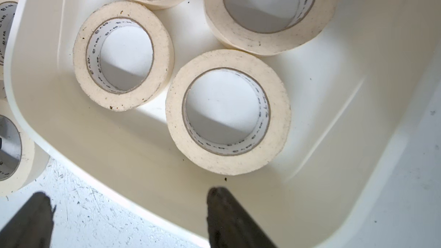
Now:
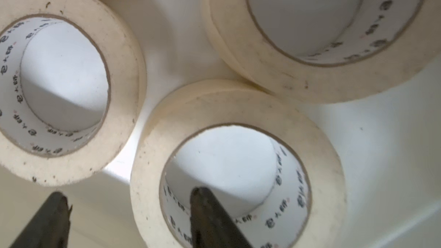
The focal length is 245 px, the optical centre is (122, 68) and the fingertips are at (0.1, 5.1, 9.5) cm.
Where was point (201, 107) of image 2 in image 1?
[203, 60]
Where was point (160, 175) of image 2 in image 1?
[182, 100]
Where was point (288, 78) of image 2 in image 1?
[249, 40]
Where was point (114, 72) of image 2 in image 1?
[155, 44]
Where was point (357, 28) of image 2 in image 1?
[296, 17]
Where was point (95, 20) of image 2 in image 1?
[146, 17]
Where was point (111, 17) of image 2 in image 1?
[154, 16]
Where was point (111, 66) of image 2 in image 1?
[154, 41]
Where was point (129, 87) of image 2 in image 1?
[164, 51]
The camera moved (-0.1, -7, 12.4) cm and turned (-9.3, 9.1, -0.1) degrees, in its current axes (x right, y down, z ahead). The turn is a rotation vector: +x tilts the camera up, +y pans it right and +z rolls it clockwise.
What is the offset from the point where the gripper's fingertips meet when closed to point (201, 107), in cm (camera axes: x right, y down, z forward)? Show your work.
Match in image 1: (203, 60)
Lens distortion: small
Corrected for the turn = (203, 60) rotated by (9.3, -9.1, 0.1) degrees = (163, 21)
Shift in y = 21 - 107 = -86 px
Pixels from centre = 21 - 68 = -47 px
Depth = (focal length × move down - pixels from centre × move ahead) / shift = (245 × (-7) - (-47) × 12.4) / (-86) = (-1715 - (-582.8)) / (-86) = -1132.2 / (-86) = 13.2 cm
Right of the camera = (x - centre x) × depth / focal length = (201 - 122) × 13.2 / 245 = 4.3 cm
Down from the camera = (y - centre y) × depth / focal length = (107 - 68) × 13.2 / 245 = 2.1 cm
From the fingertips = (right, down, depth) - fingertips = (4.3, 2.1, 13.2) - (0.1, 5.1, 9.5) = (4.2, -3.0, 3.7) cm
Is that point where the fingertips would close? no
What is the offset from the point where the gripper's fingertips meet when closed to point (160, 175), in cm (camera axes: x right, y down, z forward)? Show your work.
Match in image 1: (182, 100)
Lens distortion: small
Corrected for the turn = (182, 100) rotated by (9.3, -9.1, 0.1) degrees = (142, 60)
Shift in y = 60 - 175 = -115 px
Pixels from centre = 60 - 68 = -8 px
Depth = (focal length × move down - pixels from centre × move ahead) / shift = (245 × (-7) - (-8) × 12.4) / (-115) = (-1715 - (-99.2)) / (-115) = -1615.8 / (-115) = 14.1 cm
Right of the camera ≈ 2.2 cm
Down from the camera ≈ 5.8 cm
From the fingertips = (right, down, depth) - fingertips = (2.2, 5.8, 14.1) - (0.1, 5.1, 9.5) = (2.1, 0.7, 4.6) cm
Is that point where the fingertips would close? no
